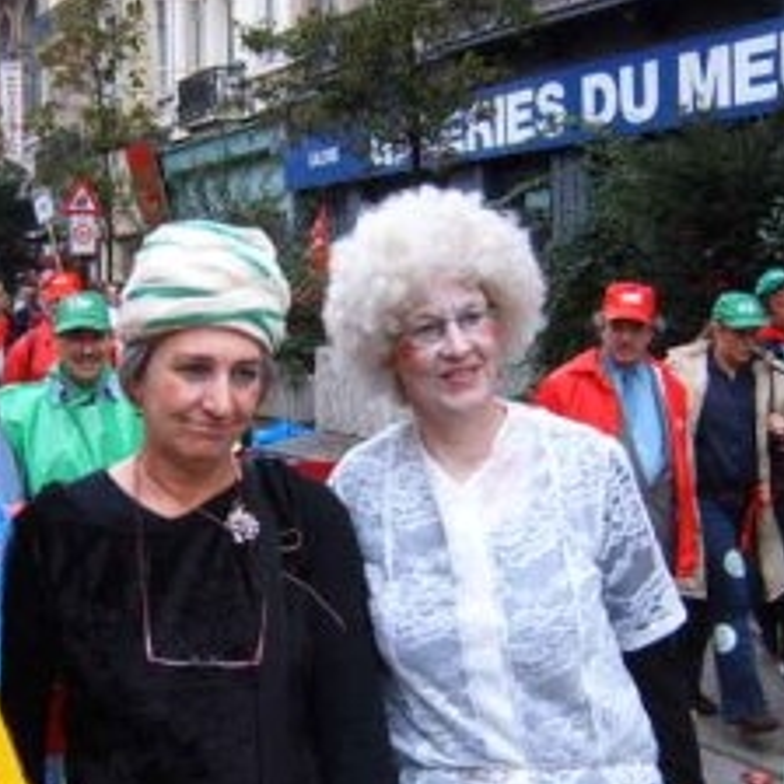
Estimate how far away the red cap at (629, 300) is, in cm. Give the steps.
Edges: (601, 303), (658, 303)
Physical size ≈ 20.0 cm
Size in pixels = 658 − 601 = 57 px
Focal length ≈ 1600 px
Depth = focal length × physical size ÷ size in pixels = 1600 × 20.0 ÷ 57 = 561.4 cm
